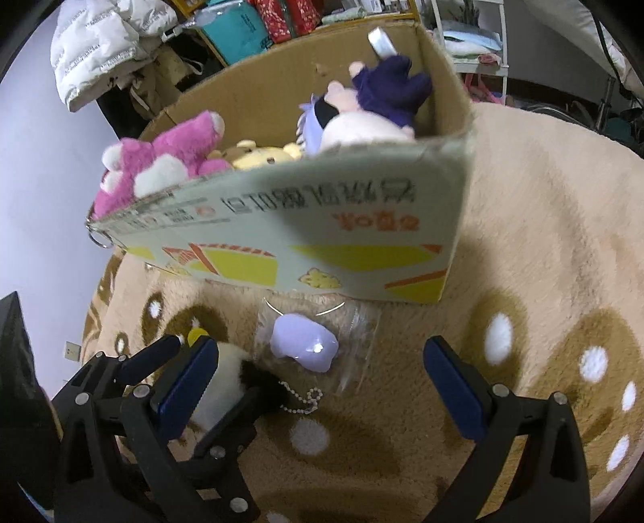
Operator: Depth estimate for the surface at 124,181, please. Measure in millimetres. Leave out the unit.
Robot: 122
Operator: What's the camera depth reading for the surface at 508,145? Measure in millimetres. Leave out the unit.
Robot: 151
Operator: Which is the more faraway one, the surface at 349,478 or the surface at 145,276?
Robot: surface at 145,276
